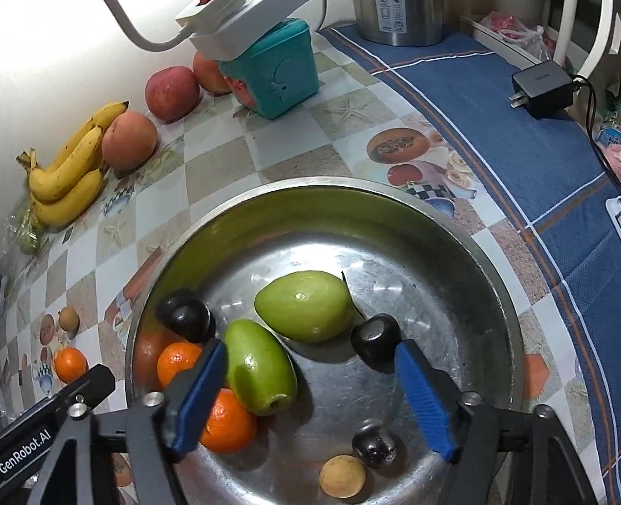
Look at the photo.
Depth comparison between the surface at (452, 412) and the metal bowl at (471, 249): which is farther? The metal bowl at (471, 249), by depth.
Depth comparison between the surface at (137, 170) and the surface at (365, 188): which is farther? The surface at (137, 170), by depth.
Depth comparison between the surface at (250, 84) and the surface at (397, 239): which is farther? The surface at (250, 84), by depth.
